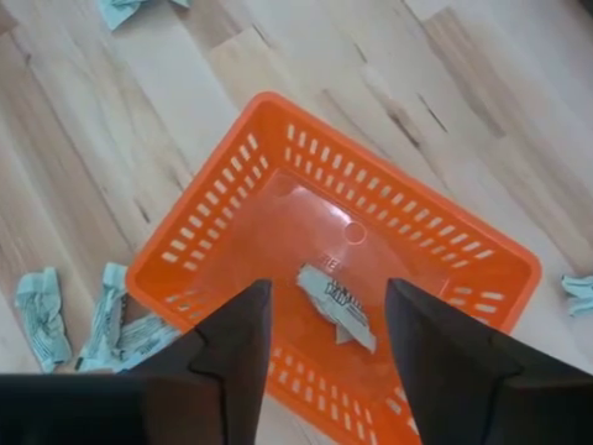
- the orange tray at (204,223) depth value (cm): 20.2
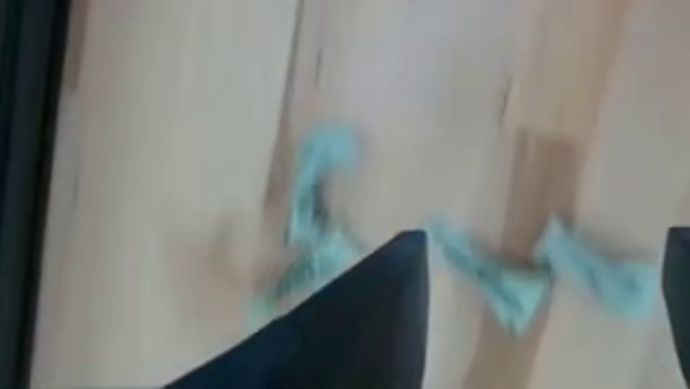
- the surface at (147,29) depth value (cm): 31.4
